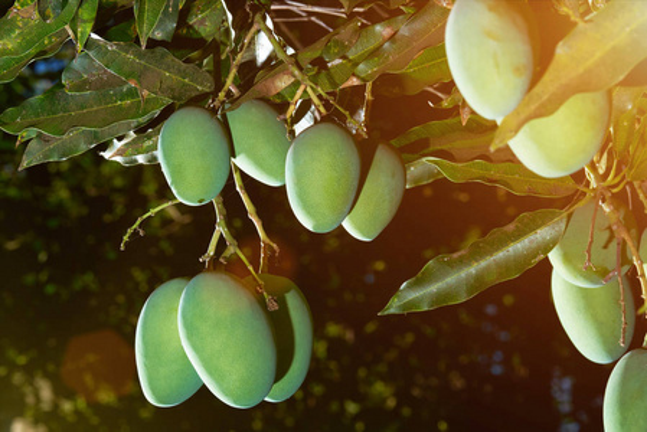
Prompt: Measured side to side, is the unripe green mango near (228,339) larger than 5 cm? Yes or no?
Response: Yes

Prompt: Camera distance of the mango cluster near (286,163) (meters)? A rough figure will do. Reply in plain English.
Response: The depth of the mango cluster near (286,163) is 0.96 m.

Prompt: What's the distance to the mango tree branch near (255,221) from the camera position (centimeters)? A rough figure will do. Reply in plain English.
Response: The distance between the lens and the mango tree branch near (255,221) is 100 cm.

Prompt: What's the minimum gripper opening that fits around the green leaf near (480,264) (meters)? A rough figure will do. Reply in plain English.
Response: The green leaf near (480,264) has a width of 0.04 m.

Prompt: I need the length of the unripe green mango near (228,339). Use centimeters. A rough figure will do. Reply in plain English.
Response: From one end to the other, the unripe green mango near (228,339) is roughly 11 cm.

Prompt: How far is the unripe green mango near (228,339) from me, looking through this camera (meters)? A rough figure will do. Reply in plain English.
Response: The estimated depth of the unripe green mango near (228,339) from the camera is 0.93 m.

